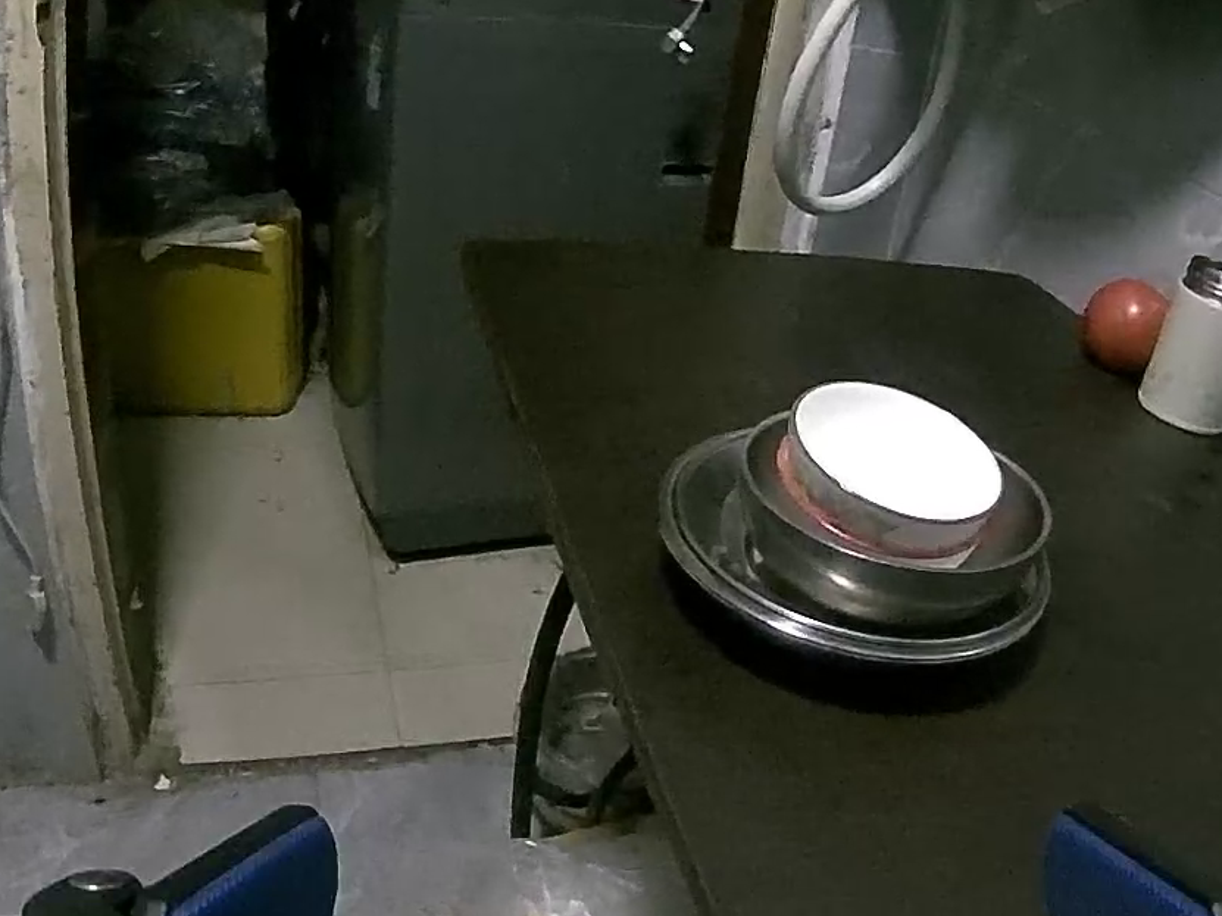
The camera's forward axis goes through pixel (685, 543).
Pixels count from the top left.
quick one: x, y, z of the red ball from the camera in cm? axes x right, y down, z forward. (30.2, -16.9, 72.7)
